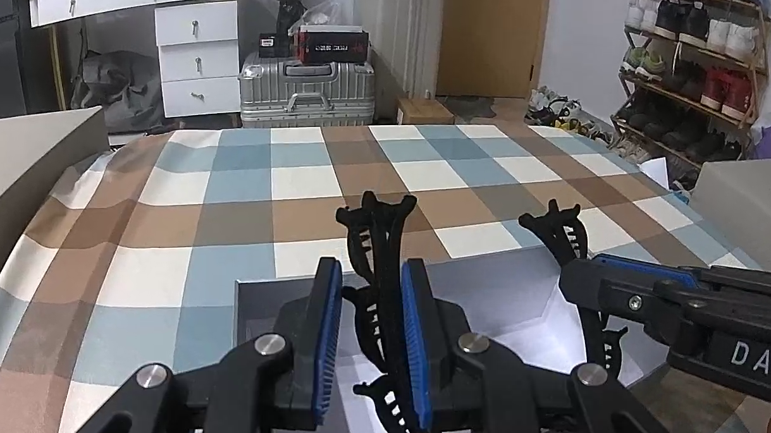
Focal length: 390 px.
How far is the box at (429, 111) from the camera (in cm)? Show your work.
Actual span ≈ 19.3 cm
Endpoints: (398, 111), (448, 111)
Span in the image = 448 − 398 = 50 px
Distance = focal length × actual span ÷ span in the image = 390 × 19.3 ÷ 50 = 150.5 cm
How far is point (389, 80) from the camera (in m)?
1.559
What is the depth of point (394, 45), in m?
1.503
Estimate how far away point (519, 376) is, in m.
0.066
